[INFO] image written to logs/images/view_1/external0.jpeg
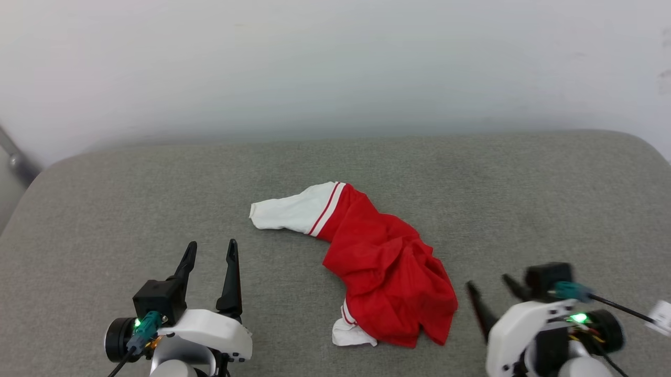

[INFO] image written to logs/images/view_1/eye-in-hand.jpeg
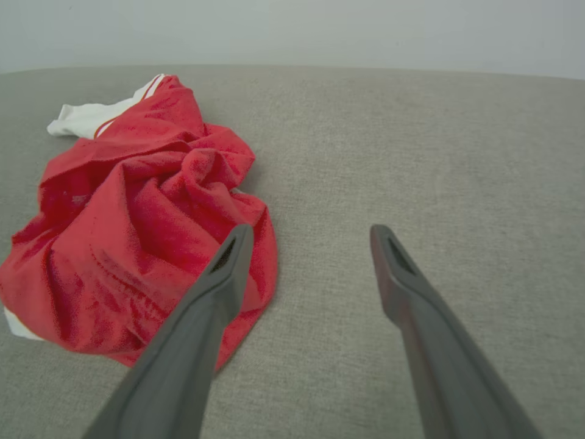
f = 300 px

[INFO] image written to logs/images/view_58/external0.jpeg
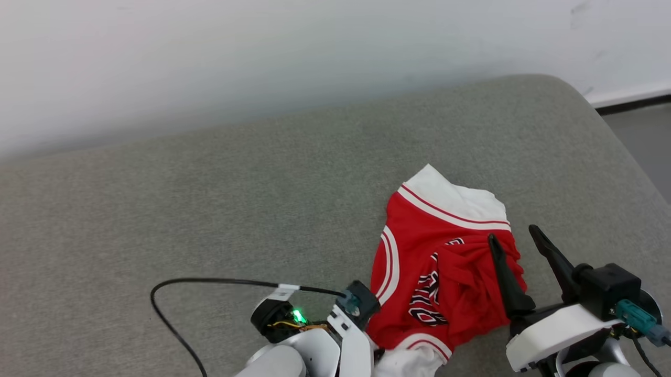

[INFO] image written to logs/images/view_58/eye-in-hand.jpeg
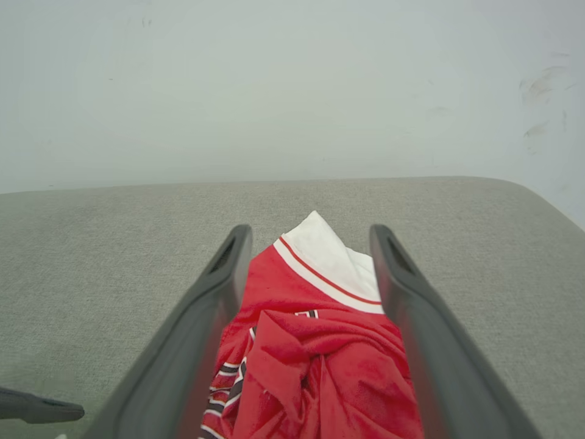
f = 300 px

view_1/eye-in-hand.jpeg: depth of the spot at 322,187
~24.1 centimetres
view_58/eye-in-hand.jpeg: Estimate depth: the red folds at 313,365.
~18.8 centimetres
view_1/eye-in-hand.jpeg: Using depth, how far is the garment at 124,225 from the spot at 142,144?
~8.5 centimetres
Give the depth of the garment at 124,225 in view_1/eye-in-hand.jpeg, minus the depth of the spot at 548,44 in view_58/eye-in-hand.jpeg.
-34.9 centimetres
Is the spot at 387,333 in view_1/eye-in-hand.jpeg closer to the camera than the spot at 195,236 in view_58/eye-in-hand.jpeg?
Yes
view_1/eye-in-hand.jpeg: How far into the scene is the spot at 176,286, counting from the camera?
~14.9 centimetres
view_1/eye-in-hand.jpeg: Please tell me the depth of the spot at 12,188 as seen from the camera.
~28.0 centimetres
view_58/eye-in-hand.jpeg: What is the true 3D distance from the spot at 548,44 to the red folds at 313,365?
~68.4 centimetres
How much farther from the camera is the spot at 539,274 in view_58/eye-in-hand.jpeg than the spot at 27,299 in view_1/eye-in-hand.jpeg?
13.8 centimetres
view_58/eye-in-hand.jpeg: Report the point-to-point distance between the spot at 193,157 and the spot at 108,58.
~24.0 centimetres
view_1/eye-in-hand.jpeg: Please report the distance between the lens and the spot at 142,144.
~20.8 centimetres
